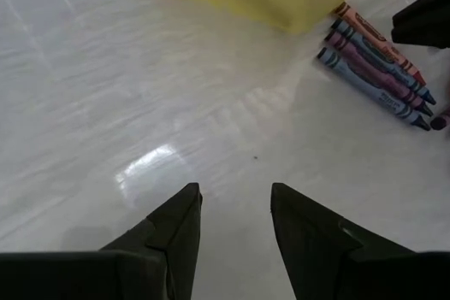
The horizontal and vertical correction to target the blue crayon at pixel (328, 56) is 7.1 cm to the right and 5.0 cm up.
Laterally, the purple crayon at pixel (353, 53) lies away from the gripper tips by 8.9 cm to the right.
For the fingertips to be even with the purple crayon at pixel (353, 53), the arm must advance 10.5 cm.
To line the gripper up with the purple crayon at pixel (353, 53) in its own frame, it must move 5.2 cm up.
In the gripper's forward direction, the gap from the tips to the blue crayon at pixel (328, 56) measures 10.2 cm.
